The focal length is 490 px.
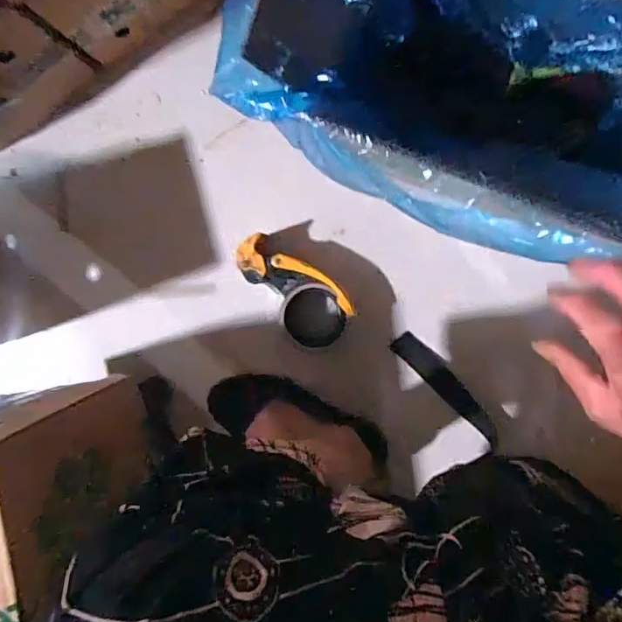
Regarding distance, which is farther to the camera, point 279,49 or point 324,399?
point 324,399

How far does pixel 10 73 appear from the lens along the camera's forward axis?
0.544 meters

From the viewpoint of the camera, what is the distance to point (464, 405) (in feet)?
2.116

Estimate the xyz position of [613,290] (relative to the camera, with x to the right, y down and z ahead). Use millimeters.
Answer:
(183, -14, 305)

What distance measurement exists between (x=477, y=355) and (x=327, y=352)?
191 mm

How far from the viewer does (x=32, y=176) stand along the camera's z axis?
0.658m

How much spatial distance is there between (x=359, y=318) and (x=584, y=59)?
359mm

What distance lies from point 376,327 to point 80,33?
1.624 feet

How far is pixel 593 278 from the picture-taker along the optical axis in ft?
1.016

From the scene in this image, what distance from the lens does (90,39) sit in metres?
0.550

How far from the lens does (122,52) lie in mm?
592

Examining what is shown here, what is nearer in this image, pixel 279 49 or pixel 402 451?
pixel 279 49

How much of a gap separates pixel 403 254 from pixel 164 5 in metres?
0.418

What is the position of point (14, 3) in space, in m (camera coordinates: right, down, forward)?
(-0.285, -0.296, 0.443)

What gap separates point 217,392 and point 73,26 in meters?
0.465

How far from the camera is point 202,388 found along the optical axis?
2.118ft

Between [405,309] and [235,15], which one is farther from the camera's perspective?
[405,309]

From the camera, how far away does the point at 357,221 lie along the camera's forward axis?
2.048 feet

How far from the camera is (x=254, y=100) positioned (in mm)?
364

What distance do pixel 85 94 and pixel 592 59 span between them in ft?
1.920

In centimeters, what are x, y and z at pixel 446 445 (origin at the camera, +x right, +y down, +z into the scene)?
(17.2, 17.0, 64.4)
